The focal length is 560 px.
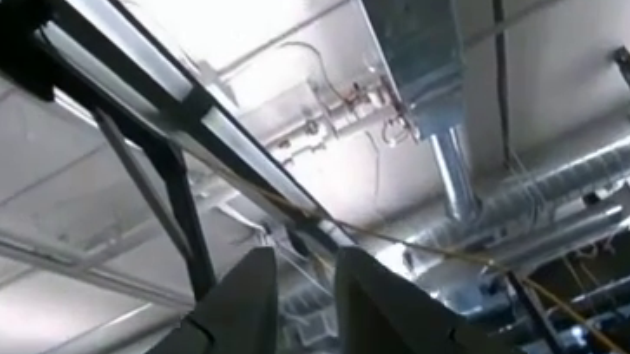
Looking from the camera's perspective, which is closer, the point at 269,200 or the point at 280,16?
the point at 269,200

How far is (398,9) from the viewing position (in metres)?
2.36

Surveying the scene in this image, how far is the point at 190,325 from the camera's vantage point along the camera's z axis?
71mm

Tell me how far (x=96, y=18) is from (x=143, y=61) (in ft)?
0.69

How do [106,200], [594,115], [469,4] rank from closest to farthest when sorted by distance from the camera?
[469,4]
[106,200]
[594,115]

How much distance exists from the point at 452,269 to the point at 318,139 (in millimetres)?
2907

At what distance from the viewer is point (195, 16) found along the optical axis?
257.2 cm

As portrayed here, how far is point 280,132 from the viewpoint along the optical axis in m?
3.45

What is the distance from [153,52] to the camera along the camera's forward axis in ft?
4.88

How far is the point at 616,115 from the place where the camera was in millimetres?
4631

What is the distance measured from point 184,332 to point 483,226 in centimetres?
510.7

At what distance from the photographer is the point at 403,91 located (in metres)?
2.86

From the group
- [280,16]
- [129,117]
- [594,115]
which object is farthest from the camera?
[594,115]

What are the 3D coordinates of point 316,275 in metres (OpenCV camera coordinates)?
(0.003, 0.866, 5.009)

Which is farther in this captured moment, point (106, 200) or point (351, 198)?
point (351, 198)

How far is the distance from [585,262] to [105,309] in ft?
16.63

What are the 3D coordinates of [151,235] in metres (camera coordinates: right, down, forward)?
(-1.063, 0.378, 3.579)

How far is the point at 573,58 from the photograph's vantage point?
12.914 feet

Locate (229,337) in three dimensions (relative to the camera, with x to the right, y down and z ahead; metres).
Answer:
(-0.011, 0.020, 0.069)

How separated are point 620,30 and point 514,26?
2.973 feet

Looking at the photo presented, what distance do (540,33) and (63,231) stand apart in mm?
3267

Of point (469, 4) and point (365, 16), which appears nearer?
point (365, 16)

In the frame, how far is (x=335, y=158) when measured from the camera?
3747 mm
